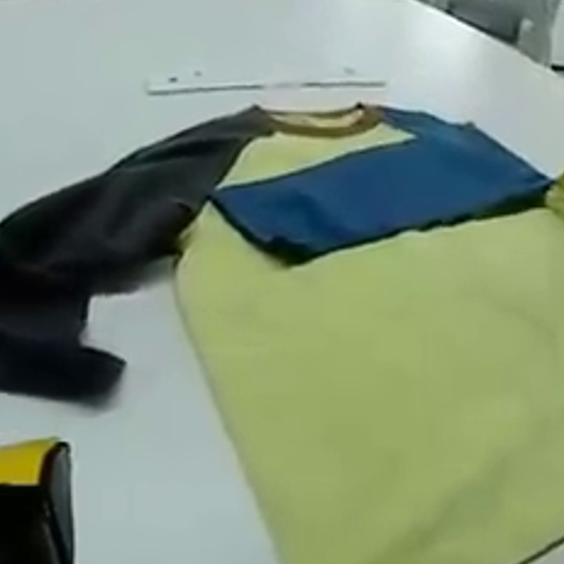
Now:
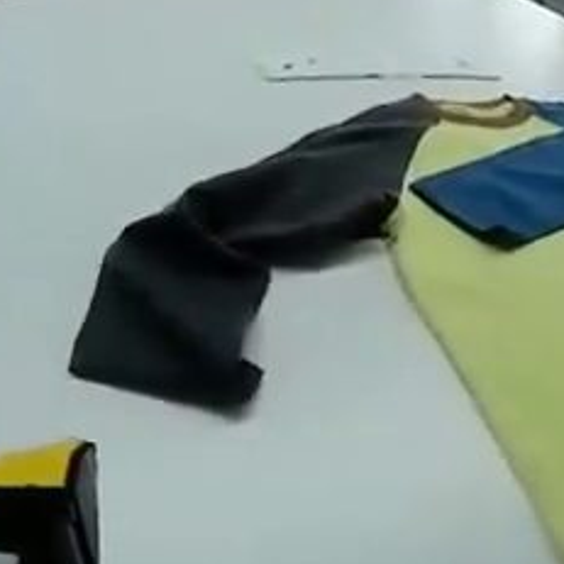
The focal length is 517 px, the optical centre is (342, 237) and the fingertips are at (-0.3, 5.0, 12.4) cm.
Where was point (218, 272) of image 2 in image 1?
[38, 293]
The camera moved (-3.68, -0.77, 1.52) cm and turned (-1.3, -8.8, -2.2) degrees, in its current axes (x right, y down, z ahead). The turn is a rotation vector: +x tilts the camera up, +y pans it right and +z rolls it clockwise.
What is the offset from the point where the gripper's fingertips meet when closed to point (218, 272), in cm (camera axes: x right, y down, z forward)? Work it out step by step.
Match in image 1: (38, 293)
Lens distortion: too large to triangulate
Estimated depth ≈ 27.4 cm
Right of the camera = (x - centre x) × depth / focal length = (218 - 342) × 27.4 / 517 = -6.6 cm
Down from the camera = (y - centre y) × depth / focal length = (272 - 237) × 27.4 / 517 = 1.9 cm
Offset = (right, down, depth) - fingertips = (-6.6, 1.9, 27.4) - (-0.3, 5.0, 12.4) = (-6.3, -3.1, 15.0) cm
Between the fingers? no
